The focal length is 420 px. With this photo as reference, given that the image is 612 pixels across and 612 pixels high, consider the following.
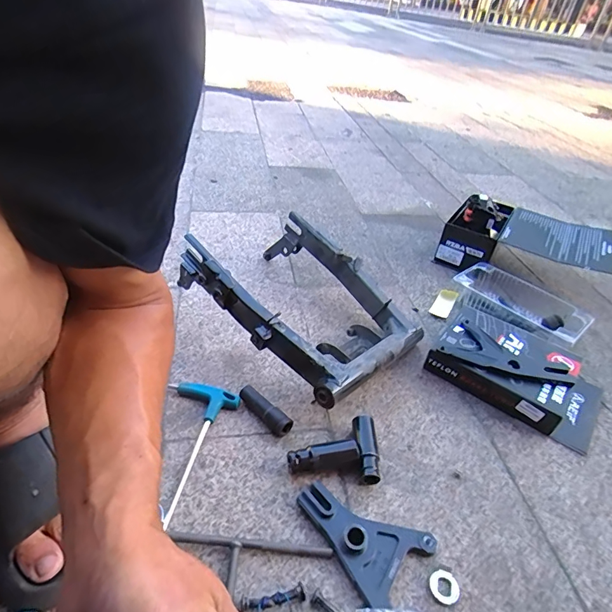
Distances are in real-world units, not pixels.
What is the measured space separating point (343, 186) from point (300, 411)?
0.733 metres

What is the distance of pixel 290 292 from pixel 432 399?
295mm

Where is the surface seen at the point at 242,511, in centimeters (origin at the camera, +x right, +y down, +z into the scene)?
(-6.5, 21.1, 42.8)

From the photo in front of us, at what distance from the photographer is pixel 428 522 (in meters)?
0.437

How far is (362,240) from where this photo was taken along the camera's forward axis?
0.887 metres

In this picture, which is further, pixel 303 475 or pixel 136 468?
pixel 303 475

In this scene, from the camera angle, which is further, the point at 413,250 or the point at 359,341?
the point at 413,250

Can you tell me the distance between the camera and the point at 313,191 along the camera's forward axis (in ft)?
3.459

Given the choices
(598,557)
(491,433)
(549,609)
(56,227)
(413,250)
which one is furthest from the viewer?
(413,250)

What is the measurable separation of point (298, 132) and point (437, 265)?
2.642ft

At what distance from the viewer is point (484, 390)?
0.564 metres

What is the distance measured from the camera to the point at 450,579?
39.3 cm

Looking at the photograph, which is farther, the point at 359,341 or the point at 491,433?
the point at 359,341

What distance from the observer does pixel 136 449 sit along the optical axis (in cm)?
24.9

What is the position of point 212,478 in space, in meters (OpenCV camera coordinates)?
(-0.101, 0.187, 0.451)

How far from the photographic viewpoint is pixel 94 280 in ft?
0.908

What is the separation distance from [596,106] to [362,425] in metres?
2.468

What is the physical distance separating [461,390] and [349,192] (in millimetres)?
649

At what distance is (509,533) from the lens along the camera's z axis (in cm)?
43.4

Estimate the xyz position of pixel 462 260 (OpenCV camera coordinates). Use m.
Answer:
(0.304, -0.088, 0.811)

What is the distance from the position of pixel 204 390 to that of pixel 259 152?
875 mm

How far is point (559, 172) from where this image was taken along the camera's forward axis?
1.337 meters

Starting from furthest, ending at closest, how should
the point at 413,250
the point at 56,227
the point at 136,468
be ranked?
the point at 413,250 → the point at 136,468 → the point at 56,227
